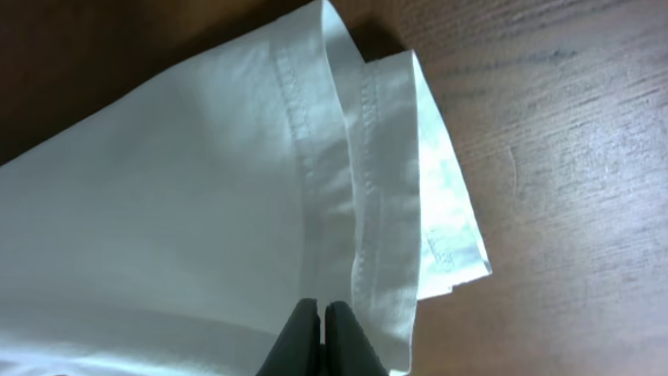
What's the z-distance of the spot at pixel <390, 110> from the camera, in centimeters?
16.0 centimeters
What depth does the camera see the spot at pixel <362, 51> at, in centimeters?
14.9 centimeters
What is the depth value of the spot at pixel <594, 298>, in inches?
8.5 inches
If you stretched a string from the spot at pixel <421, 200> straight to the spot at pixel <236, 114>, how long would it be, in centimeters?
9.3 centimeters
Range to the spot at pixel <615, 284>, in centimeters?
20.9 centimeters
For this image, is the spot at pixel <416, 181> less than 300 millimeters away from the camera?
yes
